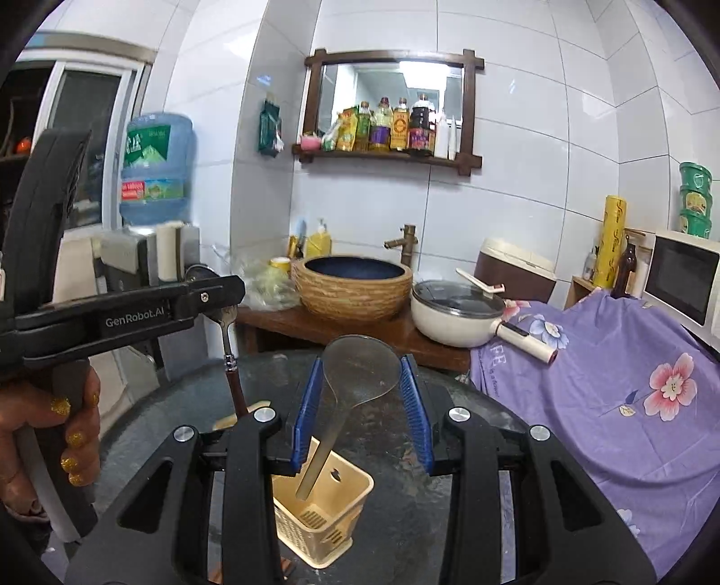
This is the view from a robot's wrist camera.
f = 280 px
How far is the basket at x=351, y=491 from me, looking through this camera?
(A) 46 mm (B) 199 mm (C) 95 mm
B
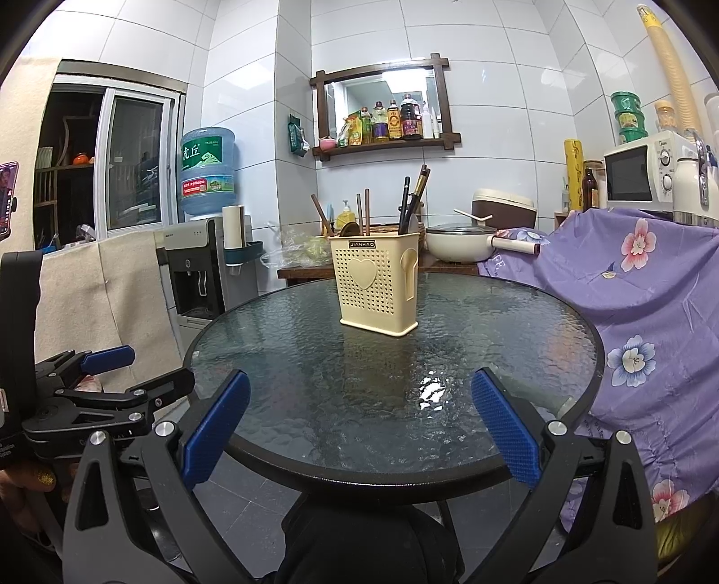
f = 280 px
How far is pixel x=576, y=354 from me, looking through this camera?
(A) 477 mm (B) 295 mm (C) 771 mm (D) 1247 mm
B
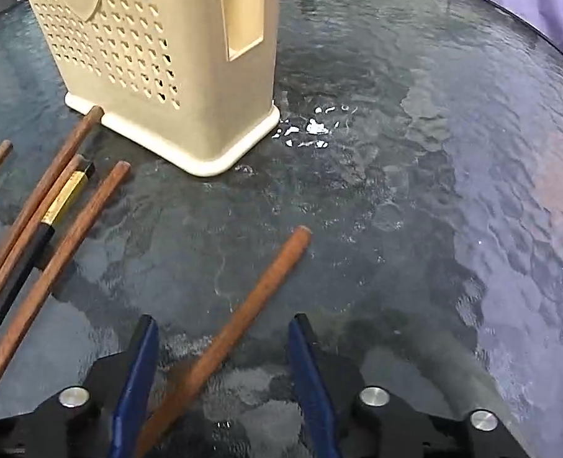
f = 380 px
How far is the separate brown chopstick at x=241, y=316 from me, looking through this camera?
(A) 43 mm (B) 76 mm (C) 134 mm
C
